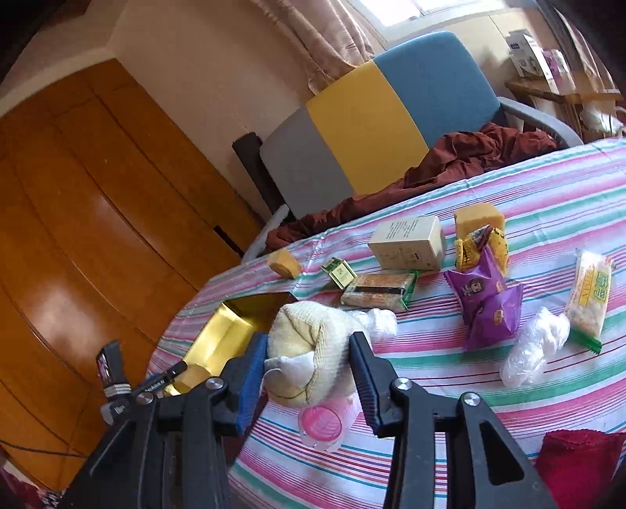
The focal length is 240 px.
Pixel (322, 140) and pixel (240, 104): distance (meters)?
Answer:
0.675 m
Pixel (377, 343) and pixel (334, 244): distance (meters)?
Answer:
0.283 m
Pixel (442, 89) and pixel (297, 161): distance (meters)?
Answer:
0.738 m
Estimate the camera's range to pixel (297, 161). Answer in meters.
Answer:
1.062 m
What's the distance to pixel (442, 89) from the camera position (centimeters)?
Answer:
57.7 cm
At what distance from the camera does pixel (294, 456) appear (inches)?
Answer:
7.9 in
